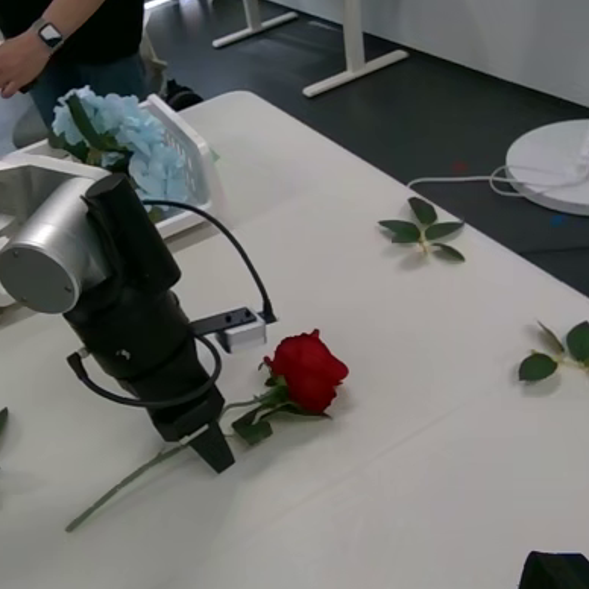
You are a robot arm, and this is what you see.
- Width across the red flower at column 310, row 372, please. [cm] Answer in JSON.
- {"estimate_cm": 8}
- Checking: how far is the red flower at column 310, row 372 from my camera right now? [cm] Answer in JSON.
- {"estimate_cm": 58}
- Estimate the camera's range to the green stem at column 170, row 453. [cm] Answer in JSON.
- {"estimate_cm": 60}
